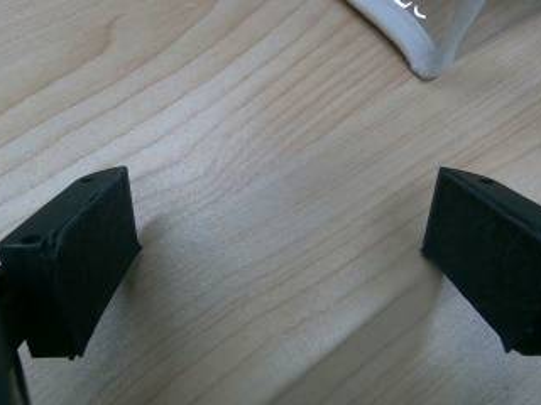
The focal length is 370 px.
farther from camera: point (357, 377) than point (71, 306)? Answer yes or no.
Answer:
Yes.
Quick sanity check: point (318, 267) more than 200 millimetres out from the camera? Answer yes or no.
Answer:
No.
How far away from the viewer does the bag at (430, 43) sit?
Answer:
Approx. 134 millimetres.
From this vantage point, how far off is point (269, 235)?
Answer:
Approx. 110 millimetres.
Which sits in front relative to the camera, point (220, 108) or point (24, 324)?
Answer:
Point (24, 324).
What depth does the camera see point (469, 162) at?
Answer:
Approx. 124 millimetres.
